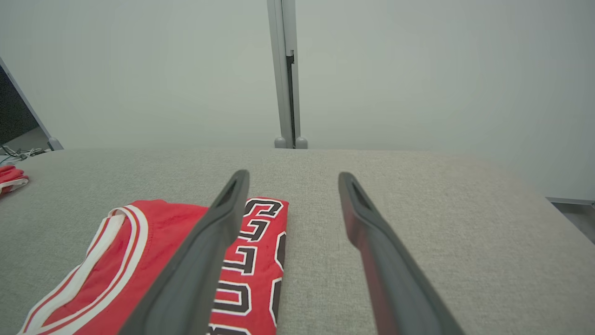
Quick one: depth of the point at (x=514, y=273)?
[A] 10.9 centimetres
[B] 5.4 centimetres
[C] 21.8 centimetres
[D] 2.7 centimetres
C
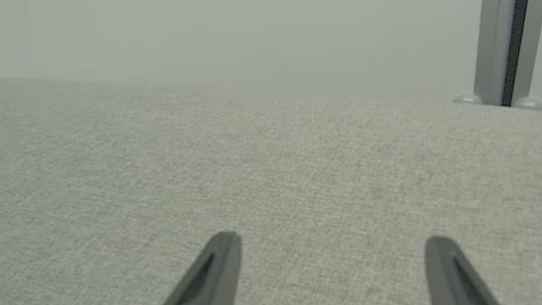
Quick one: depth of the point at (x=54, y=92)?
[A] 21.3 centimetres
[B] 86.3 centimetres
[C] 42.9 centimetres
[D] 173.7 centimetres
C
